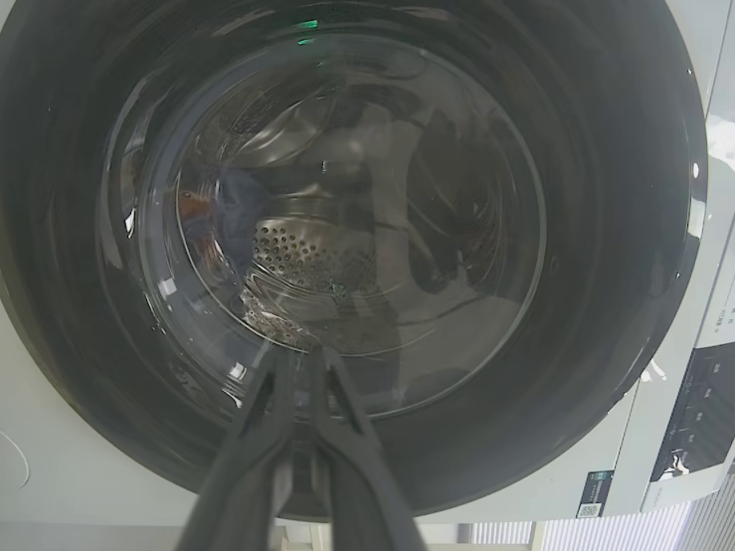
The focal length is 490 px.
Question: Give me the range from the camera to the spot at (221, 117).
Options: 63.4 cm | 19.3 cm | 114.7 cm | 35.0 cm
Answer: 35.0 cm

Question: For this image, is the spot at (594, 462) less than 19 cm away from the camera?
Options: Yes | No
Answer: No

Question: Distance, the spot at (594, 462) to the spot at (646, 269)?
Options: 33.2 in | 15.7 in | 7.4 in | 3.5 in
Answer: 7.4 in

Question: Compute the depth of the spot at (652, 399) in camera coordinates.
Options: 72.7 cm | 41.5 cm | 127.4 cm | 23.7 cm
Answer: 41.5 cm

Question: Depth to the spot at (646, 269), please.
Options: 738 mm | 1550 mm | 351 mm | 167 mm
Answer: 351 mm

